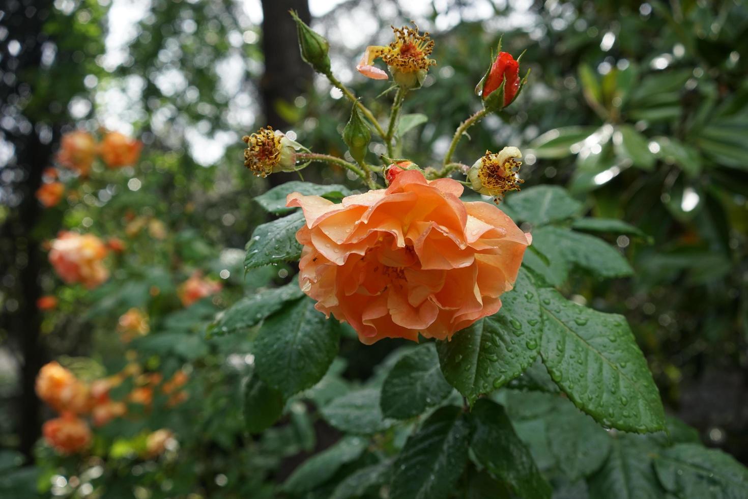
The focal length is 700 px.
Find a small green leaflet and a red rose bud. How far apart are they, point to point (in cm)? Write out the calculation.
Small green leaflet: pixel (598, 364), depth ~ 22.9 cm
Red rose bud: pixel (499, 75), depth ~ 24.3 cm
Gap in the image plane ~ 10.3 cm
Depth gap = 24.3 - 22.9 = 1.4 cm
Total distance = sqrt(gap in the image plane**2 + depth gap**2) = sqrt(10.3**2 + 1.4**2) = 10.4 cm
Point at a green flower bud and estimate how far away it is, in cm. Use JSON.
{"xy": [312, 46], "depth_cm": 26.8}
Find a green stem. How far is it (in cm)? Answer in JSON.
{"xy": [394, 118], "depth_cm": 25.6}
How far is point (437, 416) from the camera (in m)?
0.278
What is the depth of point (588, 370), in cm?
22.7
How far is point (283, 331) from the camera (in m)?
0.268
